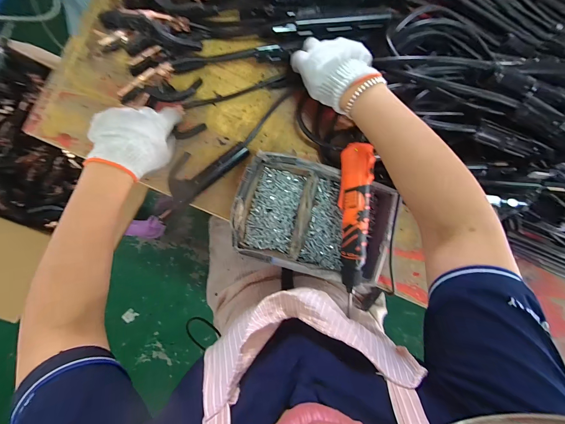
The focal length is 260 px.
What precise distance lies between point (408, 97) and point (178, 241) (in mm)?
1095

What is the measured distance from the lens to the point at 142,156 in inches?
13.20

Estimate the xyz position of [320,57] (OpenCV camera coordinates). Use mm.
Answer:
(52, -212, 350)

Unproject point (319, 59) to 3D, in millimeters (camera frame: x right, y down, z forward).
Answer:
(50, -208, 349)

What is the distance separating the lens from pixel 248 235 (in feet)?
1.451

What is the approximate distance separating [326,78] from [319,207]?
8.32 inches

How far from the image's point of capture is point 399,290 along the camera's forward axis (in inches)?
19.66

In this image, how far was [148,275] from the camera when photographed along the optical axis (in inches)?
45.77

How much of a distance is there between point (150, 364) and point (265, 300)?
1.173 metres

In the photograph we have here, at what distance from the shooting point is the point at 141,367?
1152 mm

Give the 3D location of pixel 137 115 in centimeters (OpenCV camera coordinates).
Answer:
(-20.3, -13.5, 35.8)

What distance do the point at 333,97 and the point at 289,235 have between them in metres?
0.228

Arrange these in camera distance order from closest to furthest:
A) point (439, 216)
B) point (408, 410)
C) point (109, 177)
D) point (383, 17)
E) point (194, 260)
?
point (408, 410) → point (439, 216) → point (109, 177) → point (383, 17) → point (194, 260)

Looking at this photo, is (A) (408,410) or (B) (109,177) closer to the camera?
(A) (408,410)

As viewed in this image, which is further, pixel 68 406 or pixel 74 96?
pixel 74 96

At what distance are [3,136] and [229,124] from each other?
58.2 cm

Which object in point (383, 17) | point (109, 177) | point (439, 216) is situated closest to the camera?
point (439, 216)

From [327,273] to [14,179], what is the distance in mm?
741

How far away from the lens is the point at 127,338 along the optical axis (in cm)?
114.1

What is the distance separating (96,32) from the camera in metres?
0.431

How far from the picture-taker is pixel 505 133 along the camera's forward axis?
353 millimetres

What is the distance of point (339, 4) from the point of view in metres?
0.404

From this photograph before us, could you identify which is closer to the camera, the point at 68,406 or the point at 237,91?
the point at 68,406
